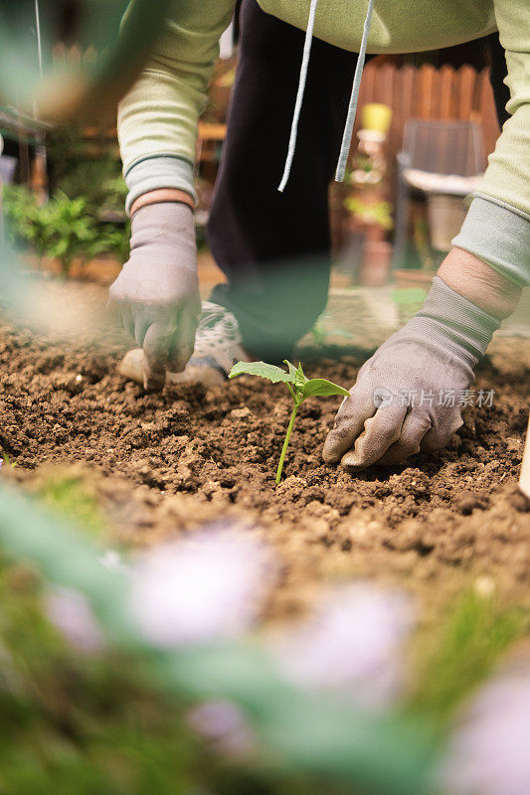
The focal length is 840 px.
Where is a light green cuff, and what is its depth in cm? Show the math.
Location: (159, 177)
Endpoints: (125, 183), (192, 171)
Apparent size = sqrt((192 - 125)^2 + (183 - 171)^2) = 68 px
True size ≈ 8.1 cm
Distance = focal length * true size / apparent size = 840 * 8.1 / 68 = 100.1 cm
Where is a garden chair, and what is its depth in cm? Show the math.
Location: (436, 167)
Endpoints: (393, 265), (464, 121)
Apparent size = sqrt((464 - 393)^2 + (265 - 121)^2) = 161 px
True size ≈ 75.5 cm
Distance = focal length * true size / apparent size = 840 * 75.5 / 161 = 393.9 cm
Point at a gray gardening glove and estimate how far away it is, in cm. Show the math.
Location: (413, 384)
Endpoints: (349, 467), (474, 306)
Apparent size = sqrt((474 - 349)^2 + (467 - 306)^2) = 204 px
True size ≈ 21.1 cm
Distance = focal length * true size / apparent size = 840 * 21.1 / 204 = 86.9 cm
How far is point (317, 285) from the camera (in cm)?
137.1
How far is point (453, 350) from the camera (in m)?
0.89
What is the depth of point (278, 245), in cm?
134.1
